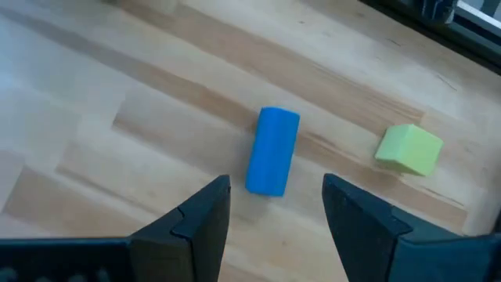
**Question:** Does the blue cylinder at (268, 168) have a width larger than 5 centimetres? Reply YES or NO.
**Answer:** NO

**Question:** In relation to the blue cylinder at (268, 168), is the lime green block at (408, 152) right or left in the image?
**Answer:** Right

